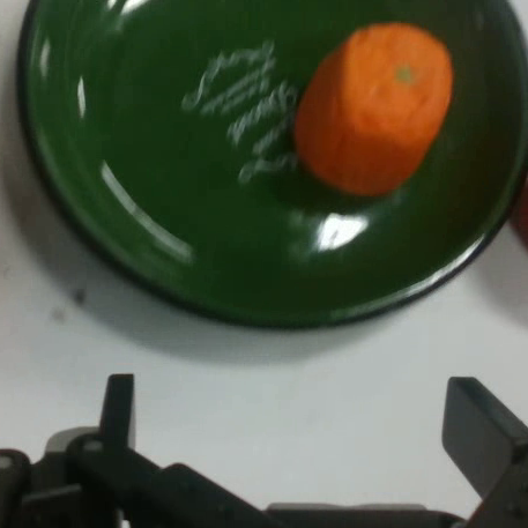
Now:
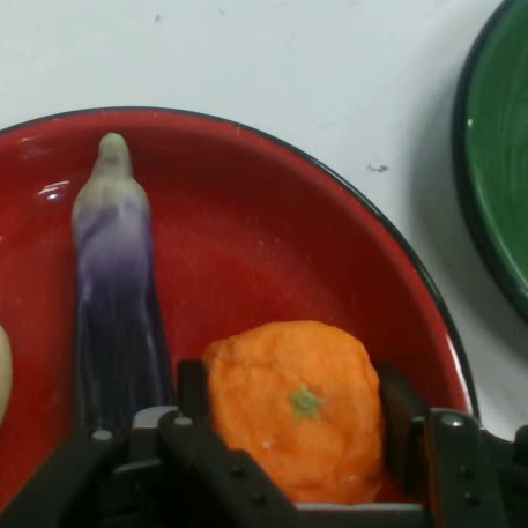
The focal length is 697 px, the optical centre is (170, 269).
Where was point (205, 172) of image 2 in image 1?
out of view
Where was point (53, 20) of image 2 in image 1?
out of view
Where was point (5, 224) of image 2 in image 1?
out of view
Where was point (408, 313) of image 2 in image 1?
out of view
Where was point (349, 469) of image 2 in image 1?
out of view
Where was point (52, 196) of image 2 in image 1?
out of view
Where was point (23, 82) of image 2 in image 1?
out of view
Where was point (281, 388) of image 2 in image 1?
out of view
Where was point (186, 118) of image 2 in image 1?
out of view
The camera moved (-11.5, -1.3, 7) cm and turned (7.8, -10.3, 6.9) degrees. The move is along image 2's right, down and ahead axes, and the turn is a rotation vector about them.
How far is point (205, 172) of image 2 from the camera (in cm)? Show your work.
Match in image 1: out of view, so can't triangulate
Depth by eye ≈ 27.0 cm
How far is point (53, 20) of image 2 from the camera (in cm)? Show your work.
Match in image 1: out of view, so can't triangulate
Depth by eye ≈ 34.5 cm
